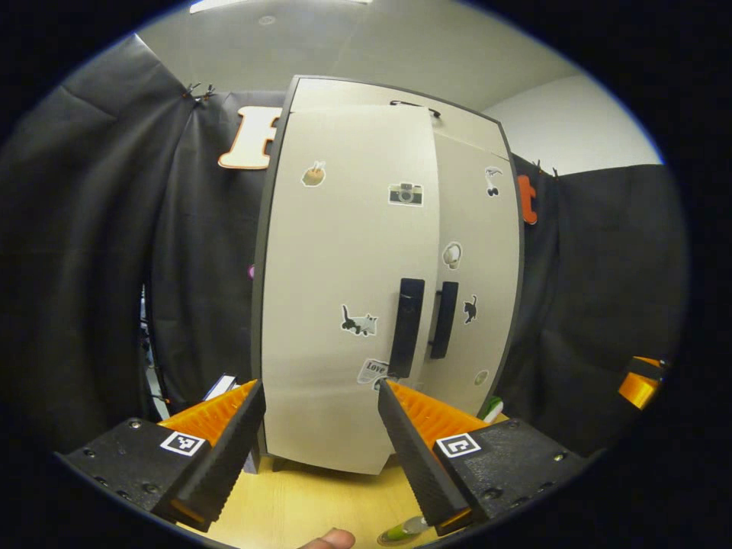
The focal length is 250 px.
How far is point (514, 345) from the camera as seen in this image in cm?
82.9

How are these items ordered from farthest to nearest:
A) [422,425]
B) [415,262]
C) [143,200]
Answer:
[143,200] > [415,262] > [422,425]

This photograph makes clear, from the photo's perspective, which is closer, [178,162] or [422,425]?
[422,425]

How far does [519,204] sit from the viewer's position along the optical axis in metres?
0.436

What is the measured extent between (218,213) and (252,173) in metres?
0.173

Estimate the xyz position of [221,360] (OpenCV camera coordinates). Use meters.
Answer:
(-0.442, 0.310, 0.620)

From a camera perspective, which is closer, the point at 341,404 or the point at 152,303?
the point at 341,404

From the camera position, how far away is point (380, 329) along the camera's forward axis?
31.1 cm

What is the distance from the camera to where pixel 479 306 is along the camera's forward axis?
0.402m

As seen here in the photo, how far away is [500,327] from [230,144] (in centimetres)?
90.2

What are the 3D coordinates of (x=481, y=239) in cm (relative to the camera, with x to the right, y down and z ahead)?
(21.3, -7.1, 40.6)

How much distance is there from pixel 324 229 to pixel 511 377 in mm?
1054

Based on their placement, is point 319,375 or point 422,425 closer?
point 422,425

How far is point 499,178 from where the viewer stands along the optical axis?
431 millimetres

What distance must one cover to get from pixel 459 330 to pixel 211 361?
0.705m

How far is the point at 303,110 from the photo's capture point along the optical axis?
0.351 metres

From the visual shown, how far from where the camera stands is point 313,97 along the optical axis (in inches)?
13.95

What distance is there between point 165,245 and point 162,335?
311mm

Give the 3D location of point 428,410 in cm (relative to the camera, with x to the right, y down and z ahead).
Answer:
(3.6, 7.9, 10.6)

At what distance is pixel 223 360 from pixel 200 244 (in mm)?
417

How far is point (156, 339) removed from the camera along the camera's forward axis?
0.504 metres

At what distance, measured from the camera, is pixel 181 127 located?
48.3 cm

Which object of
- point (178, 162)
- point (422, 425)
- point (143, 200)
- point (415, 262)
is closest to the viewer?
point (422, 425)
